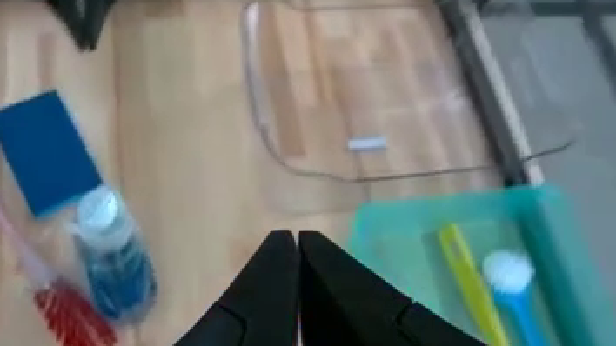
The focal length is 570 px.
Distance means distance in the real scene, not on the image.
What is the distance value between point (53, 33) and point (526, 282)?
18.75 inches

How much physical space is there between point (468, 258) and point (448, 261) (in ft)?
0.067

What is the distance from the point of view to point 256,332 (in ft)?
0.218

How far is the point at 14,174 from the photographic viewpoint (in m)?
0.443

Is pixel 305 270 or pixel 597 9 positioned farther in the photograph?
pixel 597 9

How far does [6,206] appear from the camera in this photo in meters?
0.440

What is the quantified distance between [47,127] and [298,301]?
44.6 centimetres

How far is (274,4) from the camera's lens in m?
0.591

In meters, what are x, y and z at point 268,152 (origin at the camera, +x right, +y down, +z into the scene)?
(-0.037, -0.019, 0.514)

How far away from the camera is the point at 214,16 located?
568 millimetres

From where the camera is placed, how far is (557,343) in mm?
489

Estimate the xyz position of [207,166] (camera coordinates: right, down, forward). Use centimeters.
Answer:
(-8.9, -0.6, 49.5)

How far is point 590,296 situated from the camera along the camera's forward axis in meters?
0.474

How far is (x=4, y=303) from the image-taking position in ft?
1.344

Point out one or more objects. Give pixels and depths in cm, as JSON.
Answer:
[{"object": "blue brush", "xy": [526, 317], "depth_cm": 47.5}]

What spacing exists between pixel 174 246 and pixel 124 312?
88 mm

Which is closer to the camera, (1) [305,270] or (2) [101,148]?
(1) [305,270]

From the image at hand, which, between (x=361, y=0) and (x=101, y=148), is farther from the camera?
(x=361, y=0)
